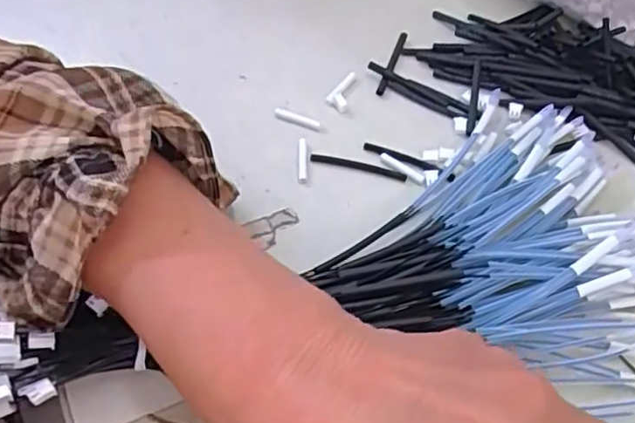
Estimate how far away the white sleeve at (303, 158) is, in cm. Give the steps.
Endpoints: (303, 137), (303, 184)
Real size: about 2.3 cm
Size in pixels = 184 - 137 = 47 px
Focal length: about 640 px
Depth = focal length * real size / size in pixels = 640 * 2.3 / 47 = 31.3 cm
